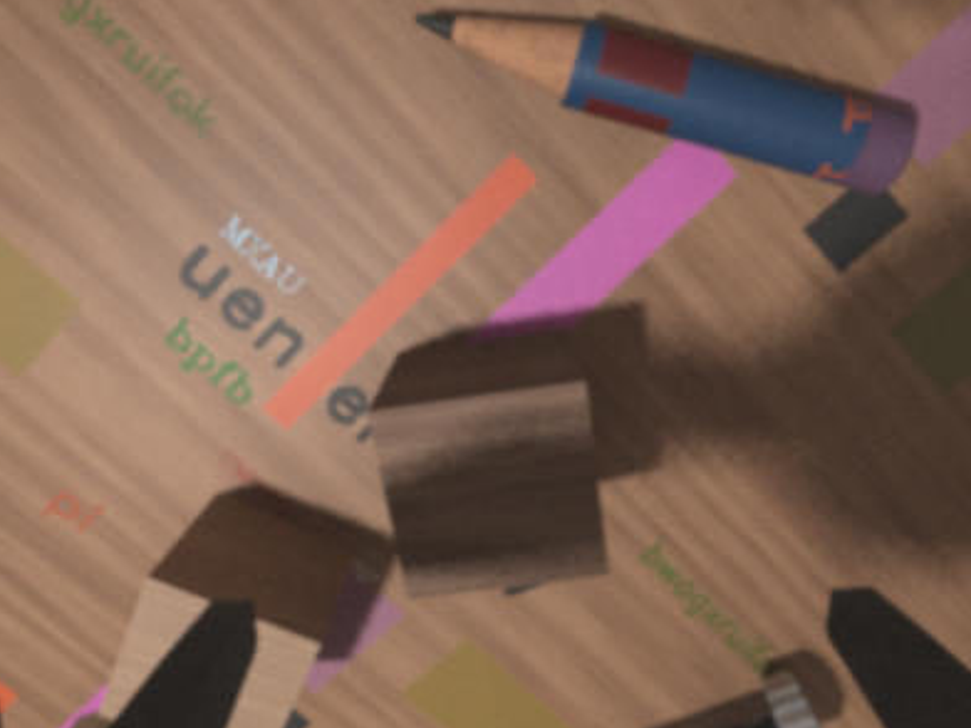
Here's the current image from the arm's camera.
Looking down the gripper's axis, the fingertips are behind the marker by four centimetres.
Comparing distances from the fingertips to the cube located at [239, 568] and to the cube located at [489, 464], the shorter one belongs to the cube located at [489, 464].
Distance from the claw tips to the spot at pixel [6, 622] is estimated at fifteen centimetres.
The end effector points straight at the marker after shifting three centimetres right and eight centimetres up.
